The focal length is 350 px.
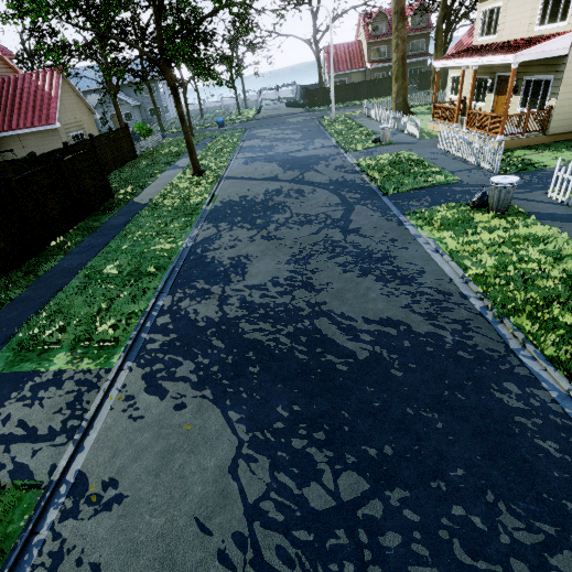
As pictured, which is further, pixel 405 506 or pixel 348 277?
pixel 348 277

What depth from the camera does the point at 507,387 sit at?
5248mm

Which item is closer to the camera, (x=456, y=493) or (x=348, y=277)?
(x=456, y=493)

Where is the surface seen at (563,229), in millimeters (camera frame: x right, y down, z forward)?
(6674, -1339, 9103)

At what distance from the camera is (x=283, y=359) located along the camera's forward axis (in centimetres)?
614

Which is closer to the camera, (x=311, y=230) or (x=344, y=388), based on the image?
(x=344, y=388)

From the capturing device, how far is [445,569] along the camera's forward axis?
3.39 meters

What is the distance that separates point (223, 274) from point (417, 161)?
11503 mm

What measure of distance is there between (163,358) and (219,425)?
2.08 metres

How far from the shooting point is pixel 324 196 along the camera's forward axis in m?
14.0

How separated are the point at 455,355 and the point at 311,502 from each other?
337 centimetres

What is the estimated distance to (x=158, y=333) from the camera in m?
7.22

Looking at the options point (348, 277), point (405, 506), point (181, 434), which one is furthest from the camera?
point (348, 277)

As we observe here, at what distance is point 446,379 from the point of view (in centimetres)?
546

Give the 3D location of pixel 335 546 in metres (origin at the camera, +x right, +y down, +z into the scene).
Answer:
(0.51, 2.71, 3.61)

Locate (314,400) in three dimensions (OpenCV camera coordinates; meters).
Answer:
(0.42, 1.73, 5.29)

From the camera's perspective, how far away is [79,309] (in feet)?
26.7

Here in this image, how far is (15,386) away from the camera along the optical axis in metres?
6.03

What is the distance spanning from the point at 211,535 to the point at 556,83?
19.5m

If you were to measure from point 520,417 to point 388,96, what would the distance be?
49.0 metres

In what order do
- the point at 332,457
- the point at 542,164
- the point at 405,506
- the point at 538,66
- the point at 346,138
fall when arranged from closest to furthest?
the point at 405,506 → the point at 332,457 → the point at 542,164 → the point at 538,66 → the point at 346,138

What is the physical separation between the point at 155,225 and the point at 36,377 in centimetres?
795

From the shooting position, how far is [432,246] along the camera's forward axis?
30.9 feet
